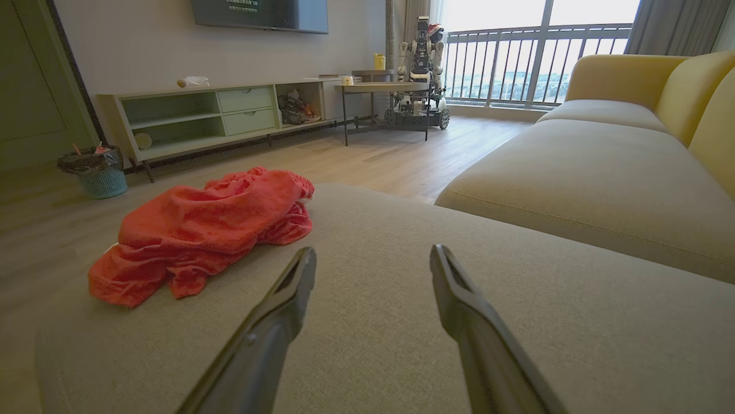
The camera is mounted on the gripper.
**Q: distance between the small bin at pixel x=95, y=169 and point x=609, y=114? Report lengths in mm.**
2605 mm

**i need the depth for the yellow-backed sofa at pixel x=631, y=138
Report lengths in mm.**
935 mm

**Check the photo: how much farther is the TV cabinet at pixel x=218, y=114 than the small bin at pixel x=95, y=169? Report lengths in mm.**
555 mm

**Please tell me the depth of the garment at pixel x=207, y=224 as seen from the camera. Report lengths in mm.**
314 mm

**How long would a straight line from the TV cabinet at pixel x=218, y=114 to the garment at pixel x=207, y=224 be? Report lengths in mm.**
1978 mm

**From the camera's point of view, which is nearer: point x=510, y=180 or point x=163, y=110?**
Point x=510, y=180

